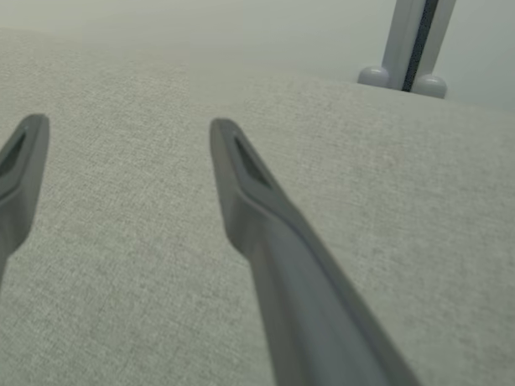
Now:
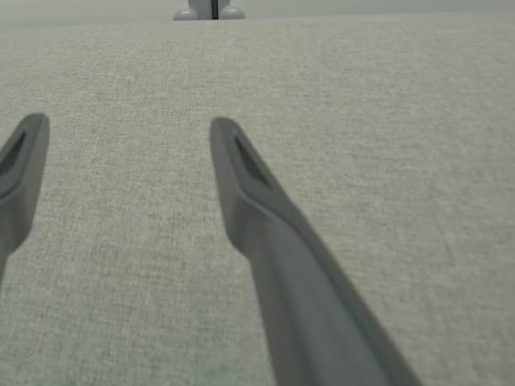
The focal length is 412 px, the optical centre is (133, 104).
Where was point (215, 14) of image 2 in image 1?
[408, 79]
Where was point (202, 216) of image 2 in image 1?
out of view
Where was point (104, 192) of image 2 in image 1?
[399, 298]
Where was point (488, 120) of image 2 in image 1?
out of view
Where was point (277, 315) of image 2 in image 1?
on the gripper
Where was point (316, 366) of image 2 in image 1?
on the gripper
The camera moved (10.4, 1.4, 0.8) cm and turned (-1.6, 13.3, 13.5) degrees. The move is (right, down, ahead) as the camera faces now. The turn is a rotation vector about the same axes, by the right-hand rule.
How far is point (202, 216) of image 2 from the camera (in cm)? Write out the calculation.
Same point in image 1: out of view, so can't triangulate
Depth by eye ≈ 17.7 cm
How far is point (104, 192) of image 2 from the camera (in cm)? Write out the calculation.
Same point in image 1: (399, 298)
Lens distortion: too large to triangulate
Depth by eye ≈ 19.7 cm
